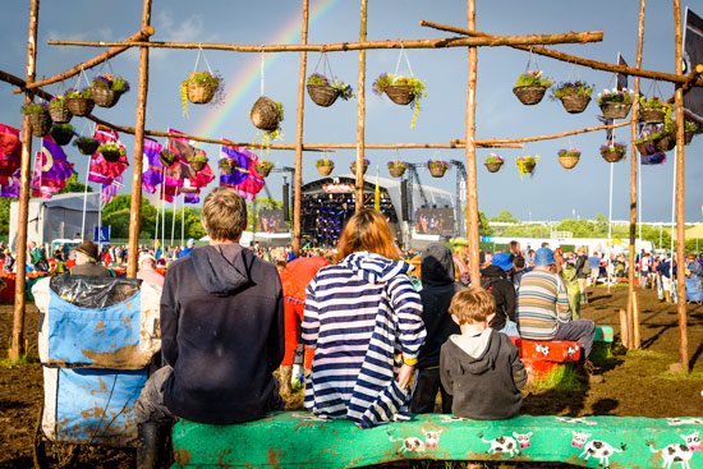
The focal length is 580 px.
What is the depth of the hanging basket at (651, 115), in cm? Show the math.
Opposite edges: (639, 115), (664, 116)
Actual span ≈ 39.2 cm
Span in pixels = √((664 − 639)² + (116 − 115)²) = 25 px
Depth = focal length × actual span / span in pixels = 580 × 39.2 / 25 = 909.4 cm
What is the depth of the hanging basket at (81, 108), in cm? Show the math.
Opposite edges: (66, 105), (94, 107)
Actual span ≈ 38.1 cm
Span in pixels = √((94 − 66)² + (107 − 105)²) = 28 px
Depth = focal length × actual span / span in pixels = 580 × 38.1 / 28 = 789.2 cm
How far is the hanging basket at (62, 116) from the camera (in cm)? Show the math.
Opposite edges: (50, 115), (72, 115)
Actual span ≈ 32.0 cm
Span in pixels = 72 − 50 = 22 px
Depth = focal length × actual span / span in pixels = 580 × 32.0 / 22 = 843.6 cm
